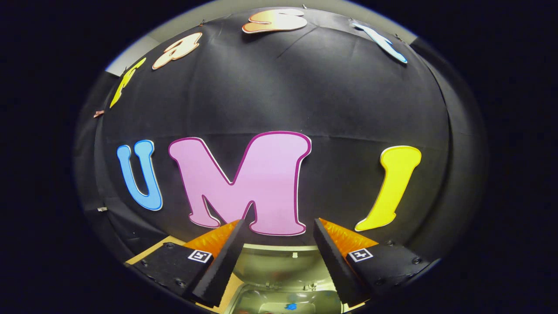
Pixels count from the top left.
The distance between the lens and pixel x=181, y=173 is 11.7 in.
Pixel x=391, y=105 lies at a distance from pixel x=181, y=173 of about 21.5 in.
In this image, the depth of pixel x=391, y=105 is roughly 8.6 in.
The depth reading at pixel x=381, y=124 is 9.2 in.
